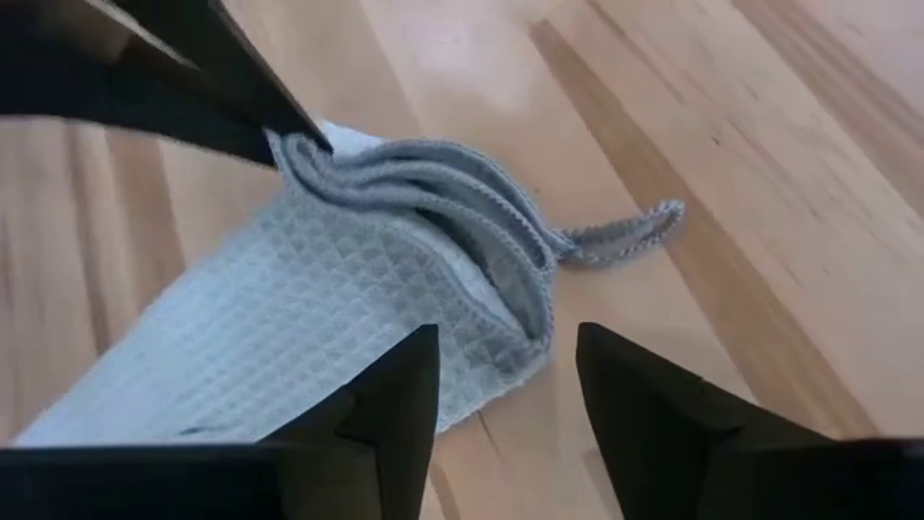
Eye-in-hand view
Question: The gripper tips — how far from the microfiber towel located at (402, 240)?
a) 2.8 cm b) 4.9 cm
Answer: b

